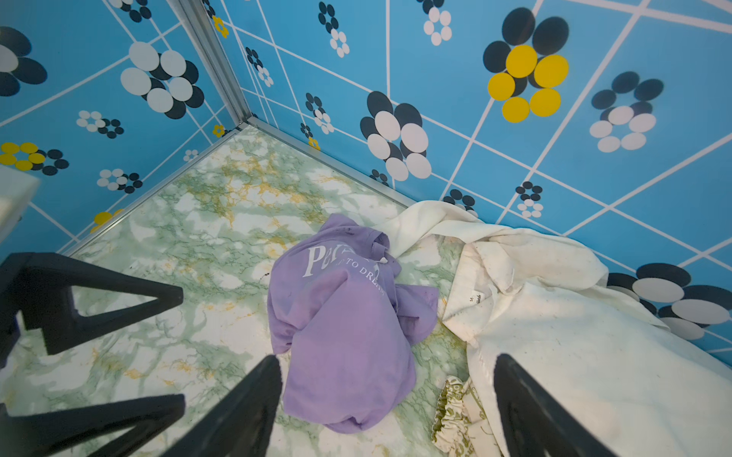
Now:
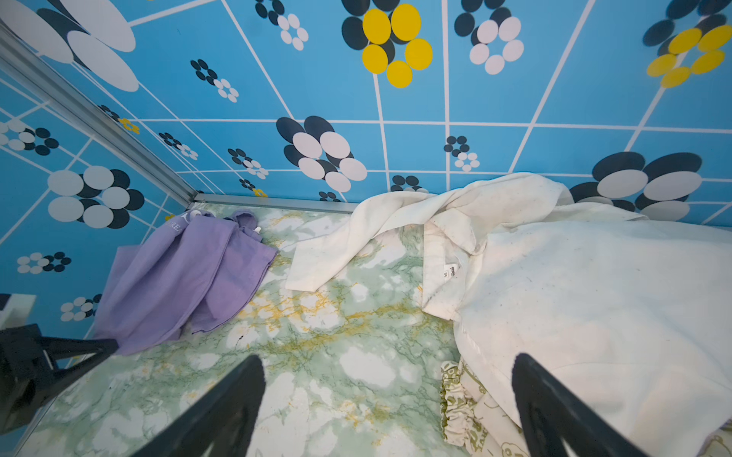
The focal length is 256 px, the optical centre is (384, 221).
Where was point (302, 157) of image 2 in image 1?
[376, 133]
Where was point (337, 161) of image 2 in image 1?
[408, 152]
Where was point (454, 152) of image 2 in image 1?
[523, 196]
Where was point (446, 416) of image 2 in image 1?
[441, 423]
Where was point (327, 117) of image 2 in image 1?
[422, 111]
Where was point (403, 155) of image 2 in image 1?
[473, 177]
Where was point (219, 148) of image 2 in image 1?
[298, 87]
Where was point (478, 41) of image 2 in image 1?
[607, 119]
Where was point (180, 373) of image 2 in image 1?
[202, 283]
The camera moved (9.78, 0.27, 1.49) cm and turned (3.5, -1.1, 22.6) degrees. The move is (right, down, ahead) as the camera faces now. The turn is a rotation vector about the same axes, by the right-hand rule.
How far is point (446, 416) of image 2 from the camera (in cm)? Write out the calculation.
Match in image 1: (441, 423)
Lens distortion: small, but non-square pixels can throw off triangulation
Depth ≈ 29.8 cm
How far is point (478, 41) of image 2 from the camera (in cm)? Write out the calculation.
Match in image 1: (607, 119)
Lens distortion: small, but non-square pixels can throw off triangulation
Depth ≈ 27.6 cm
